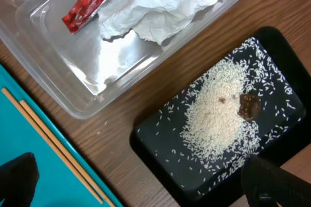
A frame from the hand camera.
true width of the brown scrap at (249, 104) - 3.3 cm.
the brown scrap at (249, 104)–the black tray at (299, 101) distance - 9.2 cm.
